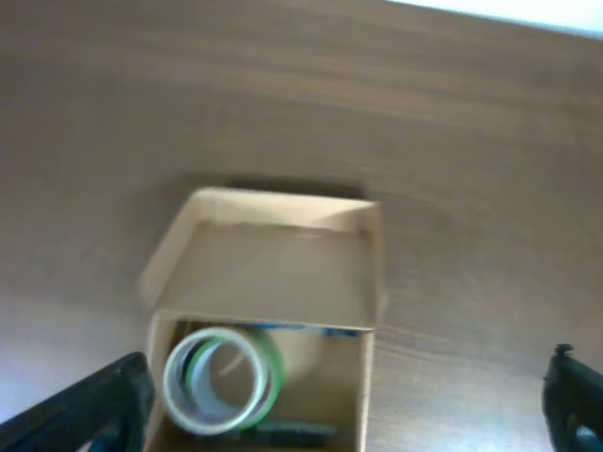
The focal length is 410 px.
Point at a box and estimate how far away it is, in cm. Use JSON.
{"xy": [268, 256], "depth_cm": 40.5}
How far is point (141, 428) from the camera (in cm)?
9.2
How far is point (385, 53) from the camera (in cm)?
50.1
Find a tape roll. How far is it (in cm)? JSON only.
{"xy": [211, 416], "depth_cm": 38.2}
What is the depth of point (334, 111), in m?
0.488
